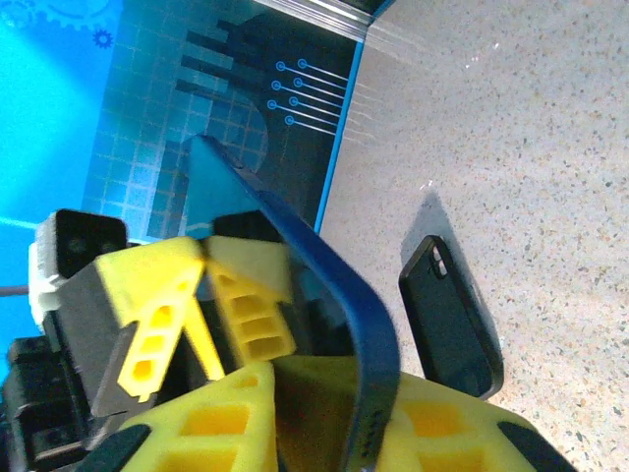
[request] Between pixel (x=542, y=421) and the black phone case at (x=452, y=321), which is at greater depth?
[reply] the black phone case at (x=452, y=321)
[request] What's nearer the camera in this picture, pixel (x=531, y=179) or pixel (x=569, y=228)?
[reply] pixel (x=569, y=228)
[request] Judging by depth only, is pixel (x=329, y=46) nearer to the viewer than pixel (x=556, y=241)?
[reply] no
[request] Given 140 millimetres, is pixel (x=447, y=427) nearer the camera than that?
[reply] yes
